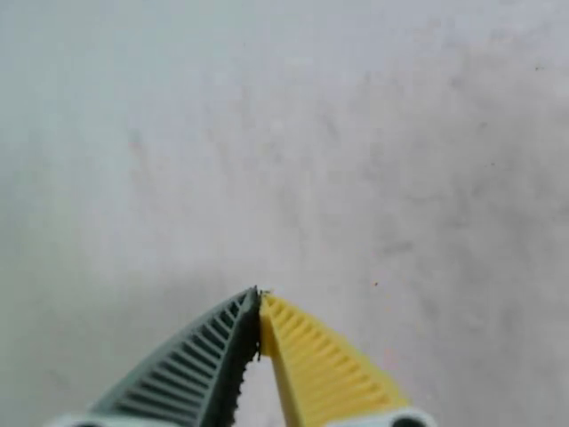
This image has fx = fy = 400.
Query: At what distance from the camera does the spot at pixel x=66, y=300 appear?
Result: About 16.1 cm
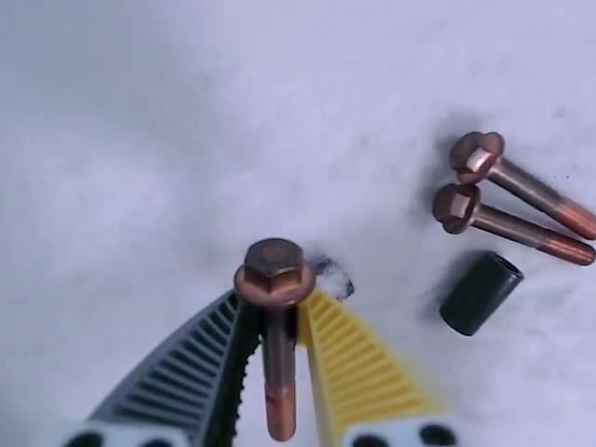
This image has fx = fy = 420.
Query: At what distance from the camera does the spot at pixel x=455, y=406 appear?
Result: About 21.1 cm
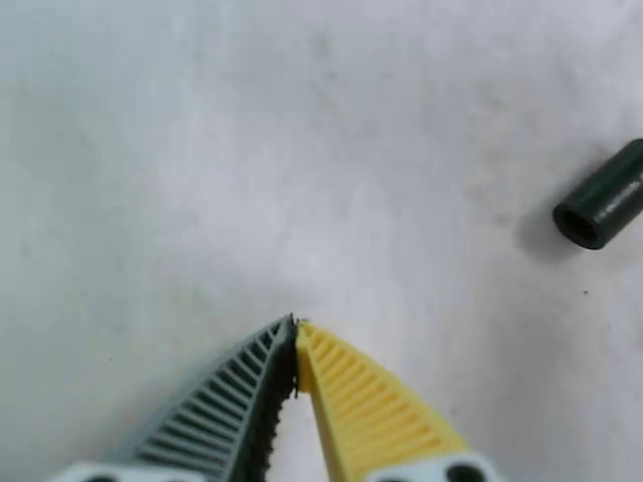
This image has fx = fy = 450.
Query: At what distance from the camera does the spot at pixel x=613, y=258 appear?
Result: About 14.9 cm
